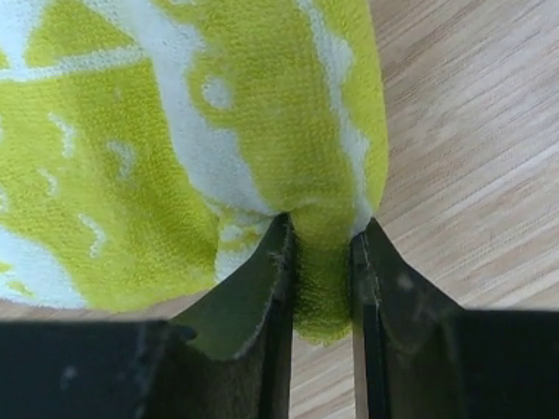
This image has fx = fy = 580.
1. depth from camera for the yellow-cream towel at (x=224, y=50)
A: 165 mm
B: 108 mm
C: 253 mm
B
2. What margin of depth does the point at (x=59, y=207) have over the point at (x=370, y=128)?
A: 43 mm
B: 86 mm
A
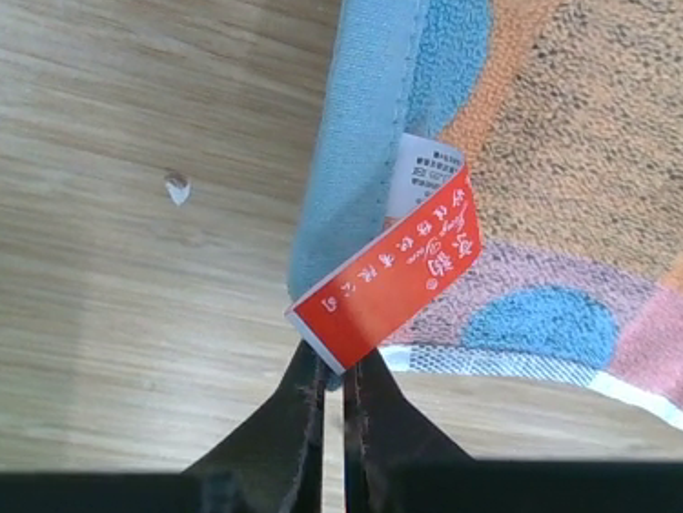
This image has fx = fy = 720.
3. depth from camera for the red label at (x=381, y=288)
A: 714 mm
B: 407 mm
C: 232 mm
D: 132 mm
D
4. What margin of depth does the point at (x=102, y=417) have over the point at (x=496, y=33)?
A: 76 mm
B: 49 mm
B
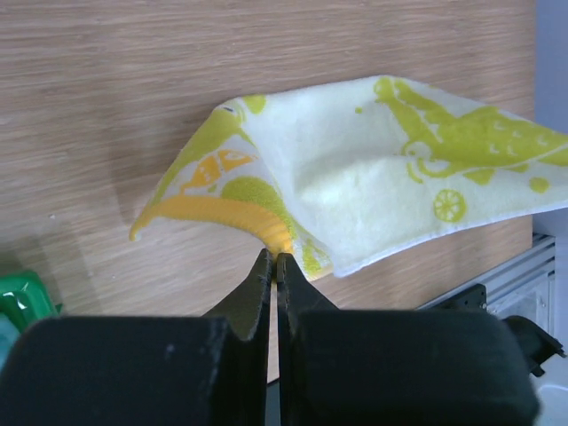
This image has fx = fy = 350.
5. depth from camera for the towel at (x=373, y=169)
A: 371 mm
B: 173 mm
A
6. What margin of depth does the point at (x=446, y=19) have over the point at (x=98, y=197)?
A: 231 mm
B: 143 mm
B
